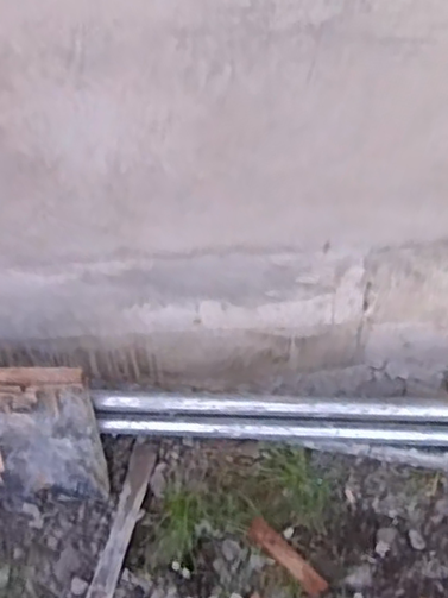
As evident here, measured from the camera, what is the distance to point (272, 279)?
1814mm

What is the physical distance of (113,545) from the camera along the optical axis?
1836mm

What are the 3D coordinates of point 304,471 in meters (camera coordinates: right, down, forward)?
(0.199, 0.423, 1.934)

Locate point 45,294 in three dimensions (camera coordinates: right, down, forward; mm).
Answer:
(-402, -6, 1837)

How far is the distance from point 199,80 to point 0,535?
1137 mm

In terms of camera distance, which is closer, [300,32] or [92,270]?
[300,32]

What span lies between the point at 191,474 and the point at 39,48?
1.044m

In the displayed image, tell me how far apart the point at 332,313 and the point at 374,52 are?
0.622 m

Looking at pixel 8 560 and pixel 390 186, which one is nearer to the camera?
pixel 390 186

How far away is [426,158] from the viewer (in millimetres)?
1577

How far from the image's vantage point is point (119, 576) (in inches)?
70.21

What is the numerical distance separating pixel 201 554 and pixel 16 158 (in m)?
0.947

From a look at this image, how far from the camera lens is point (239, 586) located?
1.779 meters

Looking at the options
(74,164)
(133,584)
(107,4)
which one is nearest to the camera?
(107,4)

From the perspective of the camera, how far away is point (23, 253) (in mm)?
1758

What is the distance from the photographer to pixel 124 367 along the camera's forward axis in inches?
78.99

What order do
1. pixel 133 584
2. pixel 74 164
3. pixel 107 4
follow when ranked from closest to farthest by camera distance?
pixel 107 4
pixel 74 164
pixel 133 584

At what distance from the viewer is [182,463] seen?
199.4 centimetres

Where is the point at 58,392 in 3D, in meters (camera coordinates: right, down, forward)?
(-0.345, 0.197, 1.667)

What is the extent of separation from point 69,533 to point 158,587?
26.7 cm

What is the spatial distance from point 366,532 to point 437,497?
0.195 meters

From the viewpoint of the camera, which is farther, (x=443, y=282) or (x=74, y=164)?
(x=443, y=282)

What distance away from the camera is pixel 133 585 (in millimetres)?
1768
